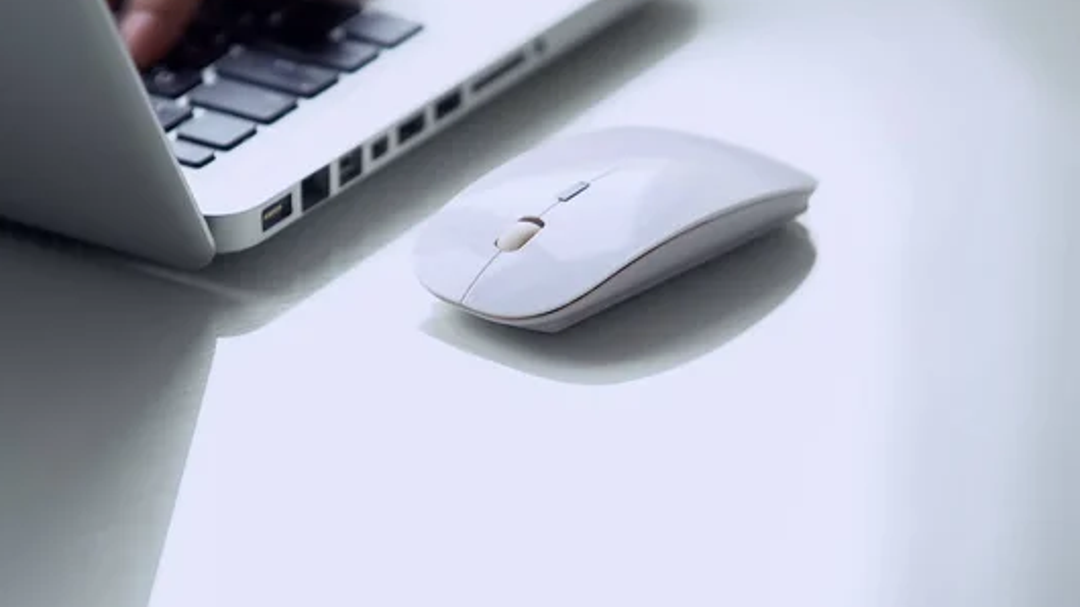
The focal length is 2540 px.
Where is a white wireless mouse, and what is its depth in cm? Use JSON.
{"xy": [598, 225], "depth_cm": 61.0}
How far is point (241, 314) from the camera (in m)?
0.63
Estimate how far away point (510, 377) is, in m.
0.60
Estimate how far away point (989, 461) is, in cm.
57.3
